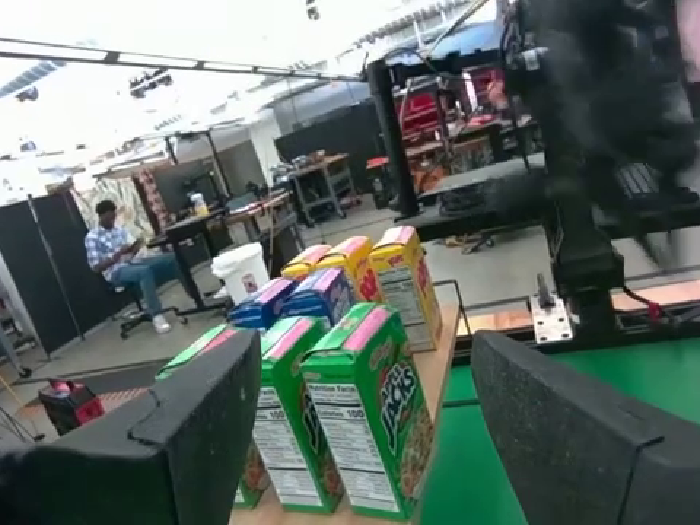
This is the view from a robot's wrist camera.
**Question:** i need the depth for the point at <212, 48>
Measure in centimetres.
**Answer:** 454 centimetres

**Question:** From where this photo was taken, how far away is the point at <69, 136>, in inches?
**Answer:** 199 inches

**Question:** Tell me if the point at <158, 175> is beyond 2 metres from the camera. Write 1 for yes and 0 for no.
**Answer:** 1

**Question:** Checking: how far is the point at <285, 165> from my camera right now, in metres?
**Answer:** 5.23 metres

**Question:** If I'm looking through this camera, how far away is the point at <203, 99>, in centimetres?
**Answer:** 515 centimetres

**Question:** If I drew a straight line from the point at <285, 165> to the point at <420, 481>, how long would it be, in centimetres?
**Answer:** 512 centimetres

